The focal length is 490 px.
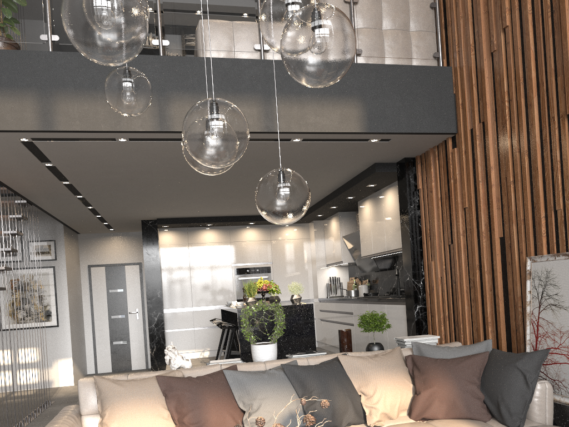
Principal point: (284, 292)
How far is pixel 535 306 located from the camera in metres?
3.50

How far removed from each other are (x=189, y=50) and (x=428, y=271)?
574 cm

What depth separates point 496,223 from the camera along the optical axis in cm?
394

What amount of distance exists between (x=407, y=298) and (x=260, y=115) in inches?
99.2

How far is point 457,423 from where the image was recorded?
10.3 feet

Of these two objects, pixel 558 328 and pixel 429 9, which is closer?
pixel 558 328

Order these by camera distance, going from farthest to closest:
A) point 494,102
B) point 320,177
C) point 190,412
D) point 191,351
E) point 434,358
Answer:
1. point 191,351
2. point 320,177
3. point 494,102
4. point 434,358
5. point 190,412

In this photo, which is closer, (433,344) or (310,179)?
(433,344)

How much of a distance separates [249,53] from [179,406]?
295 cm

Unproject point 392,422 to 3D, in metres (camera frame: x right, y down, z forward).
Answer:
(0.74, 0.88, 3.32)

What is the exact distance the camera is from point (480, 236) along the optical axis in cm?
413

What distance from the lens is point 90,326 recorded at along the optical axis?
9.18m

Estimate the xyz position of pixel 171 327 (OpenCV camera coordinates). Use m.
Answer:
(-1.96, 0.60, 8.46)

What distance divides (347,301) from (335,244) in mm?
1315

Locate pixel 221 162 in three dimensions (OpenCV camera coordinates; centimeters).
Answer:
(-22, -46, 170)

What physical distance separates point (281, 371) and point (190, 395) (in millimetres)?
651

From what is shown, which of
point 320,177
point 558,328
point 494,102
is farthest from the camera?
point 320,177

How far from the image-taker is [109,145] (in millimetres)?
4127

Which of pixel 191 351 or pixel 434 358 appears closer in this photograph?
pixel 434 358

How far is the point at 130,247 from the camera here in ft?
30.7

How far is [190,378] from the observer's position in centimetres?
324

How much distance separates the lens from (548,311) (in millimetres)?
3381

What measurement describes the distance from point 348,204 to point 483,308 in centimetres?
344
